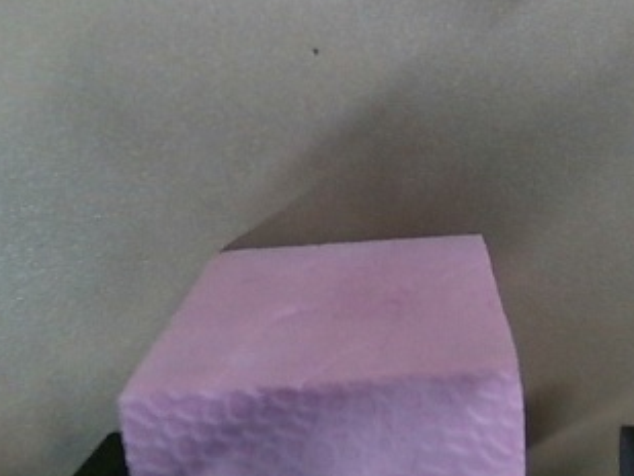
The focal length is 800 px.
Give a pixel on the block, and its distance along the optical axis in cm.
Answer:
[321,456], 12.1 cm

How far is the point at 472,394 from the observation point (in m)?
0.114

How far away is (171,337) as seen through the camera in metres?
0.141

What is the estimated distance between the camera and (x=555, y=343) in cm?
18.0

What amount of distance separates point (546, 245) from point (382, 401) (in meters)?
0.073

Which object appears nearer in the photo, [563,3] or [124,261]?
[563,3]

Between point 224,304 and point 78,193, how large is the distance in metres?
0.049

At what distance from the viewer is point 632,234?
17.0 cm

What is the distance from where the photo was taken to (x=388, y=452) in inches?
4.67

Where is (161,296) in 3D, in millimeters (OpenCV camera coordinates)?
(-34, 12, 186)

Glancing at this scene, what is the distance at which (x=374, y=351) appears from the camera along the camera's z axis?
12.3cm

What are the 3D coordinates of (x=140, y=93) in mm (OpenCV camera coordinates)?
(-36, -31, 171)

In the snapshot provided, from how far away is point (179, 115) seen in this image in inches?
6.76

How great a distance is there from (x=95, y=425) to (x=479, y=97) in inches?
4.55

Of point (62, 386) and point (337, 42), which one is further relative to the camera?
point (62, 386)

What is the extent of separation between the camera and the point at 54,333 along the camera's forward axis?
19.1 cm

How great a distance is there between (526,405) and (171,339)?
0.089 m

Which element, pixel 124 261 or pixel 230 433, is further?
pixel 124 261
